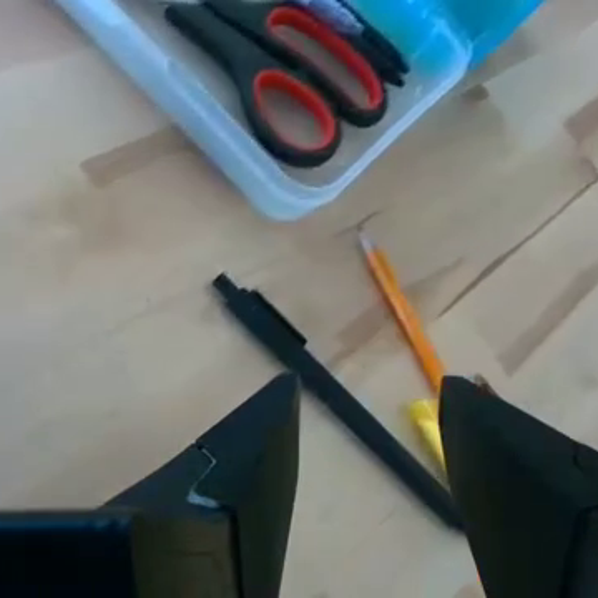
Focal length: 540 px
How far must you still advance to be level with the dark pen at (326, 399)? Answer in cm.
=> 9.0
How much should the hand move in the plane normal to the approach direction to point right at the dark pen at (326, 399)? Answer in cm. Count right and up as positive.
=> [-0.9, -5.2]
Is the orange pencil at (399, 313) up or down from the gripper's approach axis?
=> down
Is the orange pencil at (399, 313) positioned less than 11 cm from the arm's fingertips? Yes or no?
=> No.
